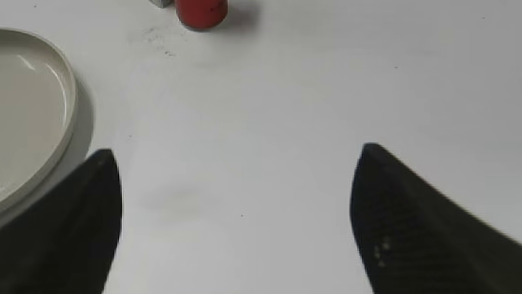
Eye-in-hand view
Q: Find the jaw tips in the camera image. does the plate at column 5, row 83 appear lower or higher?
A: Higher.
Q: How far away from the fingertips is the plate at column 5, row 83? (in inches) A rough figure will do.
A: 16 in.
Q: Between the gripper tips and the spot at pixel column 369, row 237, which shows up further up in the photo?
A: The gripper tips.
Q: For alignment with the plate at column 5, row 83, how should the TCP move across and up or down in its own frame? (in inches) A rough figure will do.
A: 9 in to the left, 4 in down.
